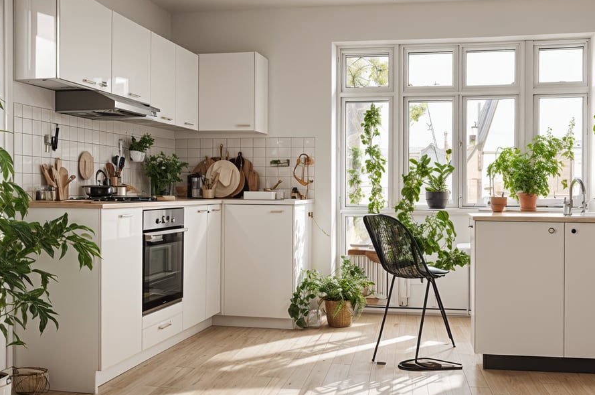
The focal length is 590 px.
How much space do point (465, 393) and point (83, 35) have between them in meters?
2.85

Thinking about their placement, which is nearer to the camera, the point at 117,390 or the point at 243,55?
the point at 117,390

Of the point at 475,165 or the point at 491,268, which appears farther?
the point at 475,165

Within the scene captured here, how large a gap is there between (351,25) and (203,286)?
8.01 ft

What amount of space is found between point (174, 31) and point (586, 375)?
4.15 m

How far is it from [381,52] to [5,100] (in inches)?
120

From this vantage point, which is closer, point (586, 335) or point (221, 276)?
point (586, 335)

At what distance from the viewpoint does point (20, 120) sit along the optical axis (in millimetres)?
3330

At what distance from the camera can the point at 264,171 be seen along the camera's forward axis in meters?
5.06

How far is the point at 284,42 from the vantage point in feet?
16.4

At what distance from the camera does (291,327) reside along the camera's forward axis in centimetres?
453

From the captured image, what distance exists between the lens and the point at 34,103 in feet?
11.3

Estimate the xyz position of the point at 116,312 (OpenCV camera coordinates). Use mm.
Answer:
(-969, 621, 3241)

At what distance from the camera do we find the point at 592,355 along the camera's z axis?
3.28 metres

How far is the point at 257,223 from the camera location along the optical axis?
14.7ft

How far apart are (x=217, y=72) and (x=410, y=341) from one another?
8.50ft

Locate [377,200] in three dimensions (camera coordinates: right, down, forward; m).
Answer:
(0.68, 0.03, 4.98)

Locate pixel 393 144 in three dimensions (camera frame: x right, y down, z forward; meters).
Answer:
(0.83, -0.45, 5.06)

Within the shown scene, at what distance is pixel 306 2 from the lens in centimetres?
482

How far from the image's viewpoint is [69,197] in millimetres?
3754

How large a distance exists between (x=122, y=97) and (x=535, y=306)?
282 centimetres
